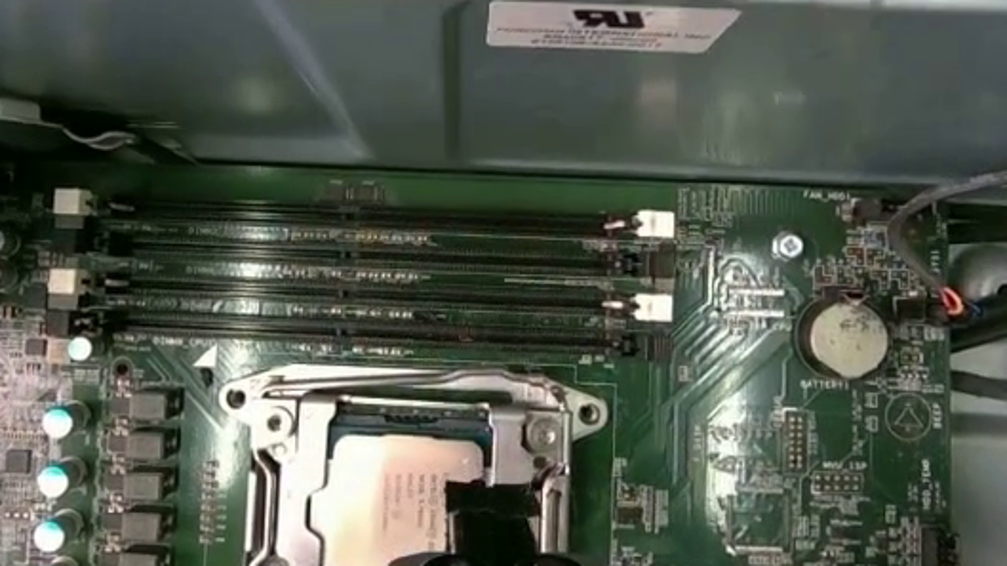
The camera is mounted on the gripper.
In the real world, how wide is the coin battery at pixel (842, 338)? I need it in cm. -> 2.3 cm.
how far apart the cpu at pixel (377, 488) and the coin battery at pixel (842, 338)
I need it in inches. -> 5.0 in.
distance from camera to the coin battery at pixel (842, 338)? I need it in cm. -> 19.4 cm.
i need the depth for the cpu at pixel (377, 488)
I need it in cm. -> 19.1 cm.
